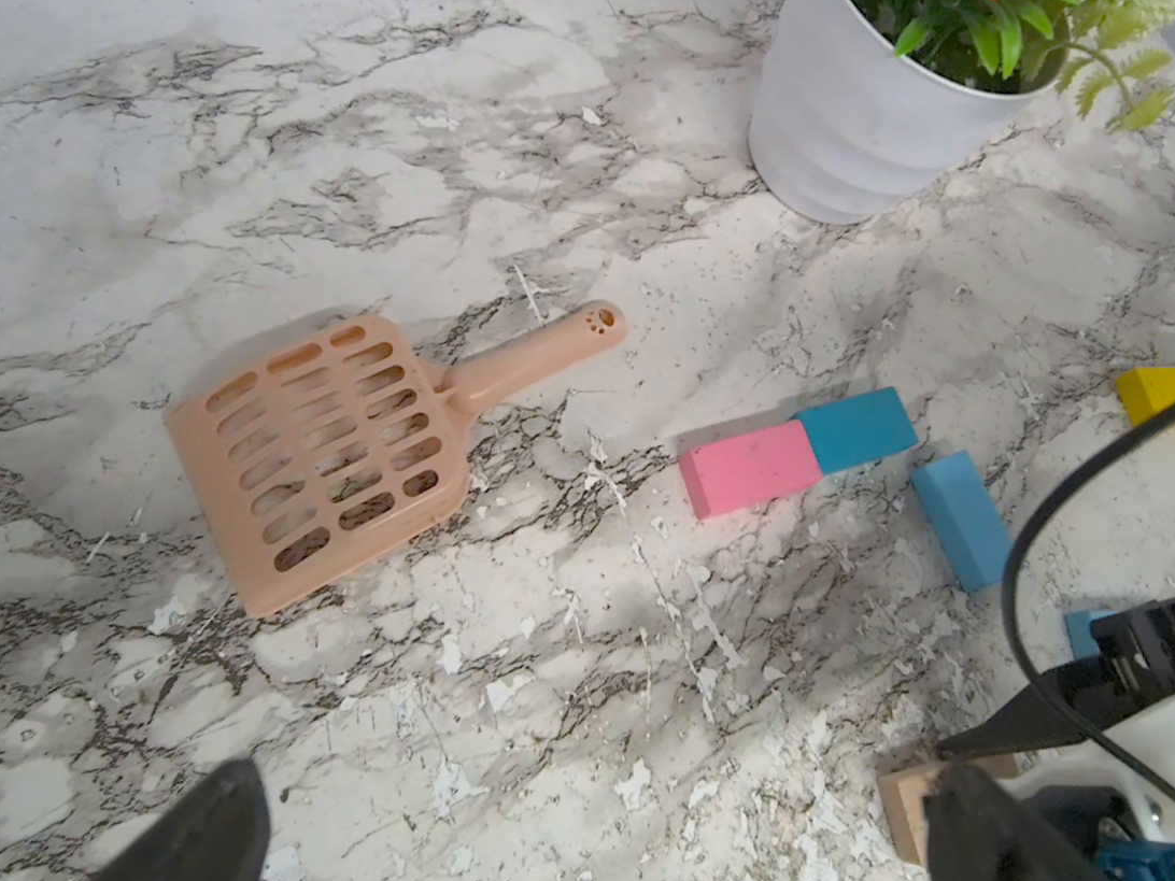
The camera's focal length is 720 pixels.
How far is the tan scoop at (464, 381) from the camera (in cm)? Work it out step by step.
Actual span ≈ 18.9 cm
Edges: (207, 518), (610, 305)
Span in pixels = sqrt((610 - 207)^2 + (518 - 305)^2) = 456 px
Depth = focal length * actual span / span in pixels = 720 * 18.9 / 456 = 29.8 cm
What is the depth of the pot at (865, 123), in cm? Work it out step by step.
Actual span ≈ 10.6 cm
Edges: (781, 13), (937, 176)
Span in pixels = sqrt((937 - 781)^2 + (176 - 13)^2) = 226 px
Depth = focal length * actual span / span in pixels = 720 * 10.6 / 226 = 33.8 cm
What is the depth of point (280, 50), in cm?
36.6
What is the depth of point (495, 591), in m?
0.293
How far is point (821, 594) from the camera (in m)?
0.329
